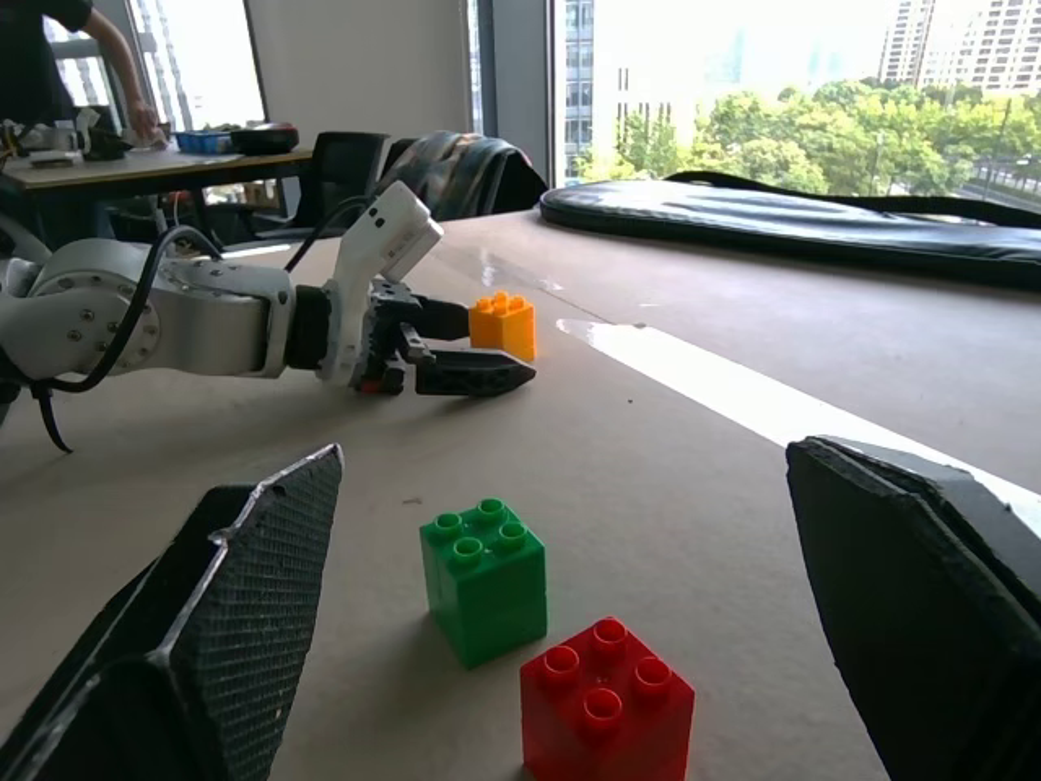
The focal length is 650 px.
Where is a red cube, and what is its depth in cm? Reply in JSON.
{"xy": [605, 708], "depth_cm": 14.7}
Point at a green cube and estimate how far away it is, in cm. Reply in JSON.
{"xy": [482, 557], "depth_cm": 20.0}
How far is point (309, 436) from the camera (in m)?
0.341
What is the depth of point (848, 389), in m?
0.356
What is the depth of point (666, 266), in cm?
60.2
